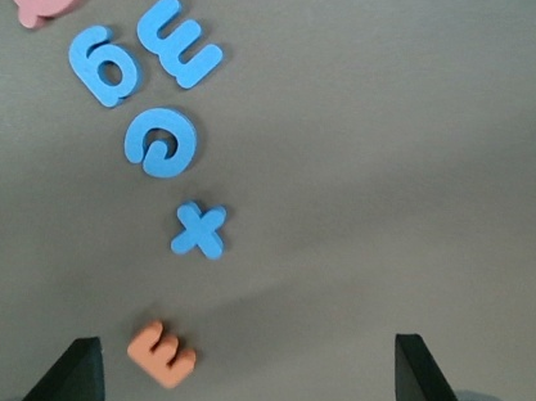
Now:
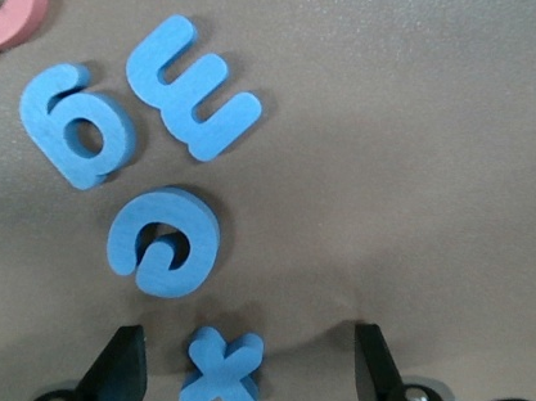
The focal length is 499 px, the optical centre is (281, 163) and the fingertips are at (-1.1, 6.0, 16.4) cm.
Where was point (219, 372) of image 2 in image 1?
[196, 227]
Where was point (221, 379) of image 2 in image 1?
[198, 232]
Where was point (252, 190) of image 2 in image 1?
[217, 109]
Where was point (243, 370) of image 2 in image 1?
[212, 226]
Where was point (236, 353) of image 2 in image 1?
[208, 214]
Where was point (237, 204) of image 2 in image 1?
[208, 118]
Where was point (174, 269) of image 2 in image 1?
[167, 158]
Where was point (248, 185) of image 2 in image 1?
[215, 105]
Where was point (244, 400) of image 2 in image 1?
[213, 245]
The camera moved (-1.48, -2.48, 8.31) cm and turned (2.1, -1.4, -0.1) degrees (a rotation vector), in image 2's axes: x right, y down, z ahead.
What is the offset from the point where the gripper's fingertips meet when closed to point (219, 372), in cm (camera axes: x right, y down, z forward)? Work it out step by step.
Match in image 1: (196, 227)
Lens distortion: small
Without the rotation = (196, 227) rotated by (-2.1, 1.4, 0.1) degrees = (208, 245)
Shift in y = 245 − 372 = -127 px
Pixels from centre = 245 − 163 = 82 px
Depth = (focal length × move down − pixels from centre × move ahead) / shift = (499 × (-2.48) − 82 × 8.31) / (-127) = (-1237.52 − 681.42) / (-127) = -1918.94 / (-127) = 15.1 cm
Right of the camera = (x − centre x) × depth / focal length = (219 − 281) × 15.1 / 499 = -1.9 cm
Down from the camera = (y − centre y) × depth / focal length = (372 − 163) × 15.1 / 499 = 6.3 cm
Offset = (right, down, depth) − fingertips = (-1.9, 6.3, 15.1) − (-1.1, 6.0, 16.4) = (-0.8, 0.3, -1.3) cm
Between the fingers? yes
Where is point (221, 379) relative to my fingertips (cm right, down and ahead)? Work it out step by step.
Match in image 1: (198, 232)
Lens distortion: small
Without the rotation = (198, 232) rotated by (-2.1, 1.4, 0.1) degrees = (210, 250)
Shift in y = 250 − 379 = -129 px
Pixels from centre = 250 − 163 = 87 px
Depth = (focal length × move down − pixels from centre × move ahead) / shift = (499 × (-2.48) − 87 × 8.31) / (-129) = (-1237.52 − 722.97) / (-129) = -1960.49 / (-129) = 15.2 cm
Right of the camera = (x − centre x) × depth / focal length = (221 − 281) × 15.2 / 499 = -1.8 cm
Down from the camera = (y − centre y) × depth / focal length = (379 − 163) × 15.2 / 499 = 6.6 cm
Offset = (right, down, depth) − fingertips = (-1.8, 6.6, 15.2) − (-1.1, 6.0, 16.4) = (-0.7, 0.6, -1.2) cm
Between the fingers? yes
